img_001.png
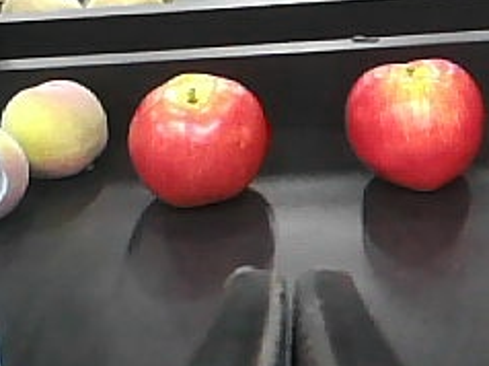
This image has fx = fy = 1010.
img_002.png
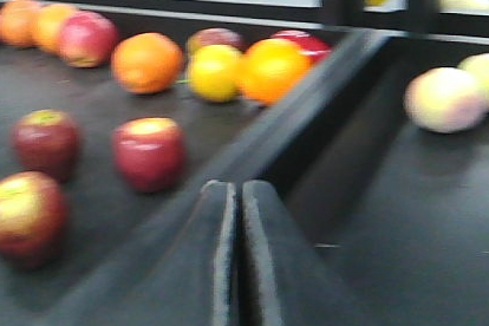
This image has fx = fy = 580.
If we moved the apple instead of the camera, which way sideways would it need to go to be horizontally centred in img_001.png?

Left.

